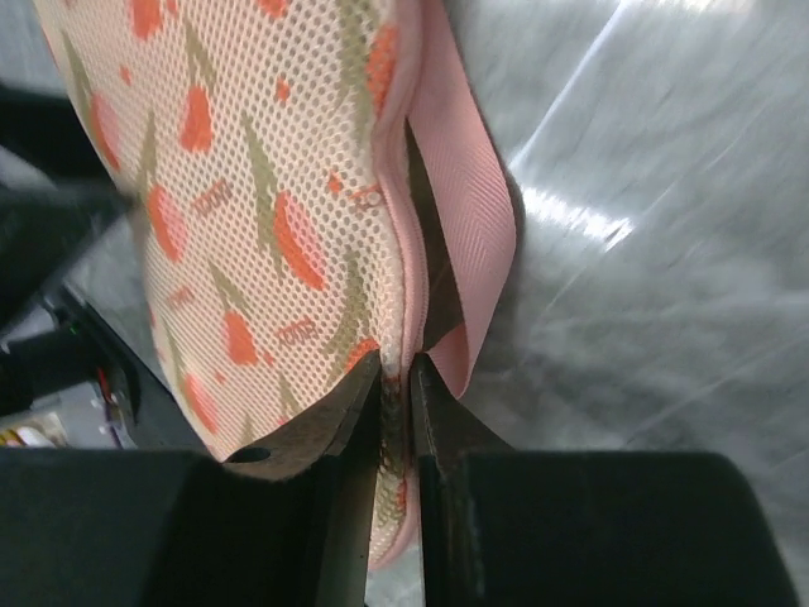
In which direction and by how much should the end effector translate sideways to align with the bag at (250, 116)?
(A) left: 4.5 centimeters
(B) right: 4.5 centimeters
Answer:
A
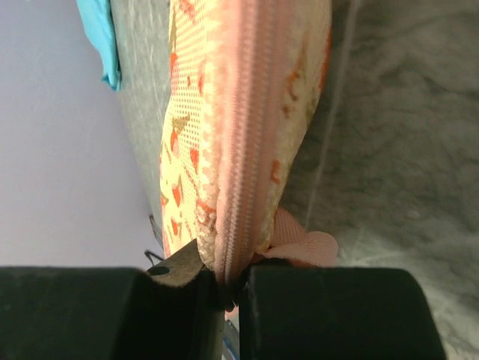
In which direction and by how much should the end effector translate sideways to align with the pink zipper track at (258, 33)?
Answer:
right: 0.8 centimeters
